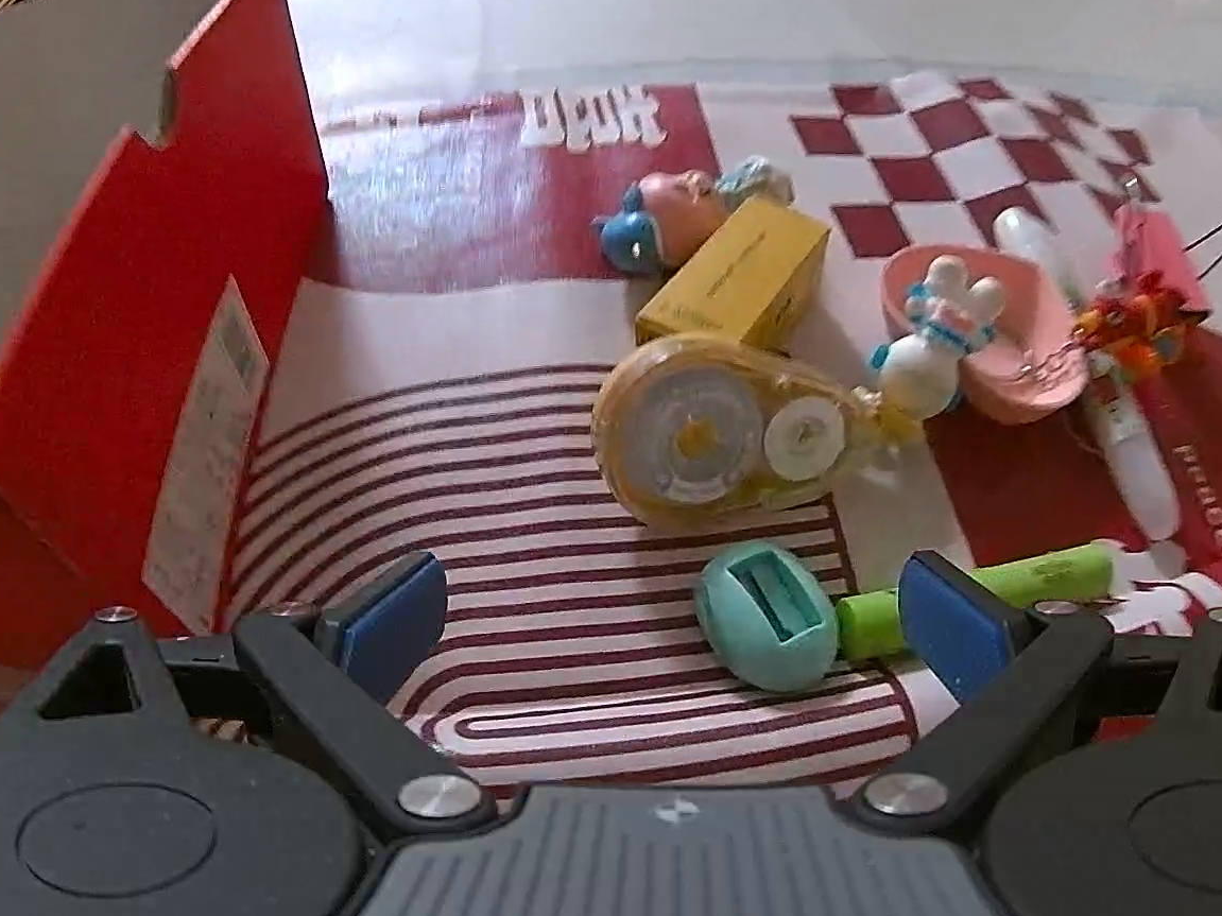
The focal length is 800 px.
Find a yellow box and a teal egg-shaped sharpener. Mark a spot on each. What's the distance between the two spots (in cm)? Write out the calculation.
Yellow box: at (750, 280), depth ≈ 22.8 cm
Teal egg-shaped sharpener: at (768, 620), depth ≈ 17.5 cm
Difference across the image ≈ 8.3 cm
Depth difference = 22.8 − 17.5 = 5.3 cm
Distance = √(difference across the image² + depth difference²) = √(8.3² + 5.3²) = 9.8 cm
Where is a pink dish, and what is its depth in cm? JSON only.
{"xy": [1033, 328], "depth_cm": 25.0}
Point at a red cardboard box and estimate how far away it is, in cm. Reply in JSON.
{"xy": [137, 141], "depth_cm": 14.4}
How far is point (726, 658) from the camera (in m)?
0.178
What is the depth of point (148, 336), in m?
0.152
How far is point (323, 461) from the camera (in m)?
0.215
